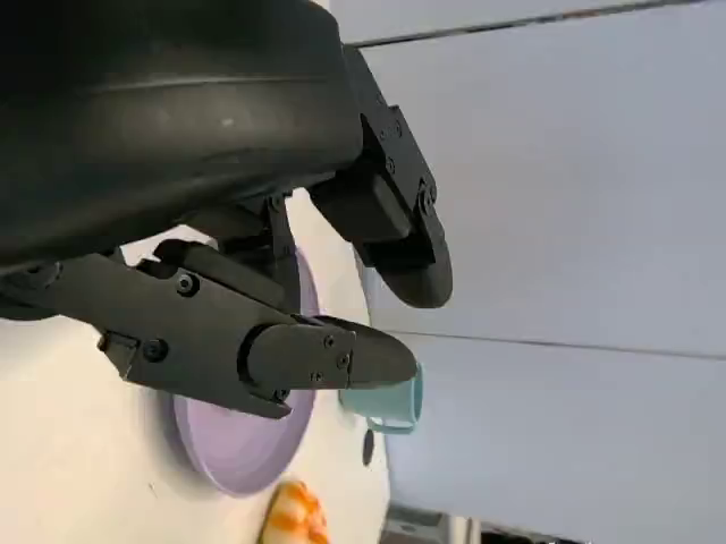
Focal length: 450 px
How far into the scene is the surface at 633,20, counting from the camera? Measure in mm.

It's about 439 mm away.

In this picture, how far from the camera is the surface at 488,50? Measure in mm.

I'd estimate 495 mm.

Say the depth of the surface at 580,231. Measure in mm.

Estimated at 542 mm.

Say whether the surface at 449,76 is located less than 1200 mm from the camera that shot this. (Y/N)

Y

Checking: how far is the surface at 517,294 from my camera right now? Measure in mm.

Depth: 604 mm.

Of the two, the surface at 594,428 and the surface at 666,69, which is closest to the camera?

The surface at 666,69 is closer.

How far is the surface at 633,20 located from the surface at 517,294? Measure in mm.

About 331 mm, straight-line.

